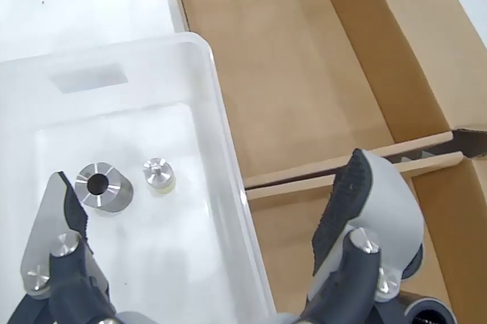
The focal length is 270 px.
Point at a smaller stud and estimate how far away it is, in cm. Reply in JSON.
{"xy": [159, 174], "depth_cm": 23.1}
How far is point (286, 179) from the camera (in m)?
0.223
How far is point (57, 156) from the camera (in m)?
0.279
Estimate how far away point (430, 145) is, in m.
0.240
